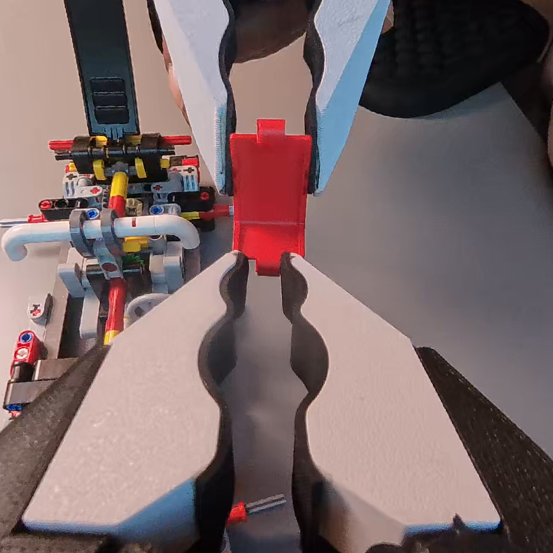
The z-distance from the camera to the red panel at (268,193) is 15.2 centimetres.
The z-distance from the camera to the point at (540,425) is 20.9 centimetres.
The z-distance from the camera to the point at (60,418) is 7.7 centimetres.
The z-distance from the camera to the point at (272,159) is 14.7 centimetres.
The z-distance from the camera to the point at (362,240) is 26.9 centimetres.
